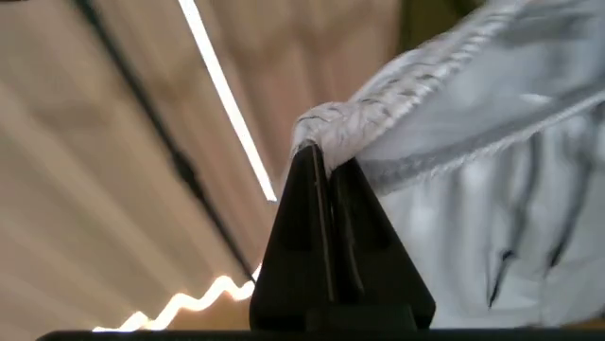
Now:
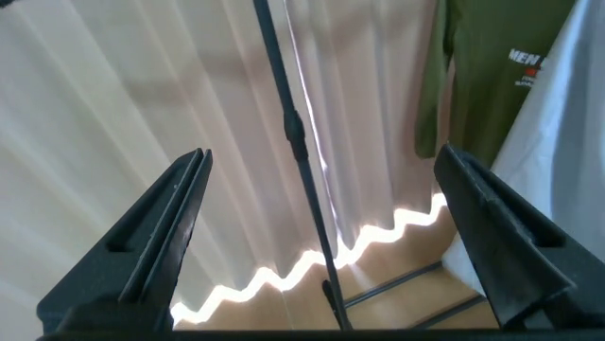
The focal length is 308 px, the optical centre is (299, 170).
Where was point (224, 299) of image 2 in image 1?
[182, 307]
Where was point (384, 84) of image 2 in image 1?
[323, 100]
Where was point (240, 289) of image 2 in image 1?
[198, 297]
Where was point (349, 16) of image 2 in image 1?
[270, 34]
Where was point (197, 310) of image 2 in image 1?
[155, 317]
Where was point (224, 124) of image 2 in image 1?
[152, 145]
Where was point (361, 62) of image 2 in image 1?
[293, 79]
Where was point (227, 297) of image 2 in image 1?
[186, 305]
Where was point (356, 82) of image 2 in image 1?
[291, 99]
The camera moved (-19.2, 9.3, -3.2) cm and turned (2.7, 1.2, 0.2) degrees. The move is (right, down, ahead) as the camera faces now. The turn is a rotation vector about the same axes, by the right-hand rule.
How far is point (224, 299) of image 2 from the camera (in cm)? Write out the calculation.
Match in image 1: (182, 307)
Lens distortion: small
With the camera's turn undone = (182, 307) rotated by (-2.7, -1.2, -0.2) degrees = (172, 326)
Disparity in x = 172 - 224 = -52 px
Pixels from centre = 172 - 299 = -127 px
Depth = (focal length * move right - pixels from centre * move ahead) / disparity = (308 * (-19.2) - (-127) * (-3.2)) / (-52) = (-5913.6 - 406.4) / (-52) = -6320 / (-52) = 121.5 cm
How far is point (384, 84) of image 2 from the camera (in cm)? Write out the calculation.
Match in image 1: (323, 100)
Lens distortion: small
With the camera's turn undone = (323, 100) rotated by (-2.7, -1.2, -0.2) degrees = (316, 115)
Disparity in x = 316 - 384 = -68 px
Pixels from centre = 316 - 299 = 17 px
Depth = (focal length * move right - pixels from centre * move ahead) / disparity = (308 * (-19.2) - 17 * (-3.2)) / (-68) = (-5913.6 - (-54.4)) / (-68) = -5859.2 / (-68) = 86.2 cm
